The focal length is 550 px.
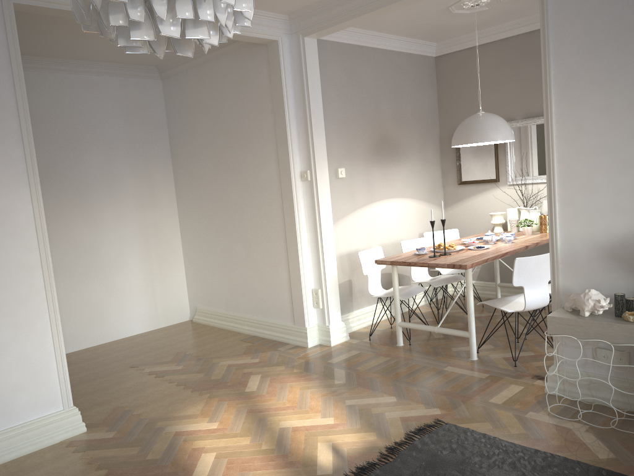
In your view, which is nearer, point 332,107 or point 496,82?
point 332,107

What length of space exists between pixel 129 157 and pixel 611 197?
4.53 metres

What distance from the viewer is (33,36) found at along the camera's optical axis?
14.5 feet

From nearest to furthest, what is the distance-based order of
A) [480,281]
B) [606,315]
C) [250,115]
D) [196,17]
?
[196,17]
[606,315]
[250,115]
[480,281]

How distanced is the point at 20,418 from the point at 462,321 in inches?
144

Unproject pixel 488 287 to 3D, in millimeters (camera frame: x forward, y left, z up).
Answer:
(5983, -1873, -442)

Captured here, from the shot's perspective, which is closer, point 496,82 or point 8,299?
point 8,299

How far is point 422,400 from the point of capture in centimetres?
348

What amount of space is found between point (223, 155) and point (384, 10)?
2.11 metres

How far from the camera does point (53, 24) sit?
4159 millimetres

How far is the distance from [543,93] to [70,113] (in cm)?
428

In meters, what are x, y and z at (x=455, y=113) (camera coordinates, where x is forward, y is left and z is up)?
(5.99, -1.52, 1.45)

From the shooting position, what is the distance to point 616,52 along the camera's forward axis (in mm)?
2893

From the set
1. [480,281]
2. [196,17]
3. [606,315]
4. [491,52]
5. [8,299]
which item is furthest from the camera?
[480,281]

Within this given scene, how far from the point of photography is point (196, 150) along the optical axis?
5675 mm

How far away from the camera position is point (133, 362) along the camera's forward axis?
15.9 ft

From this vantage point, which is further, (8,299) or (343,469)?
(8,299)

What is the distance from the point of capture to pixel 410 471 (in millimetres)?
2645

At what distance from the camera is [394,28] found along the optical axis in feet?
16.9

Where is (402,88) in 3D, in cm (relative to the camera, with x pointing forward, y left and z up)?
(569, -89, 164)

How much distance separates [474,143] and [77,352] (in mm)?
4174

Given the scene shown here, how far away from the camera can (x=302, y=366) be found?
4319mm

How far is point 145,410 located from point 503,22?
4.71 meters
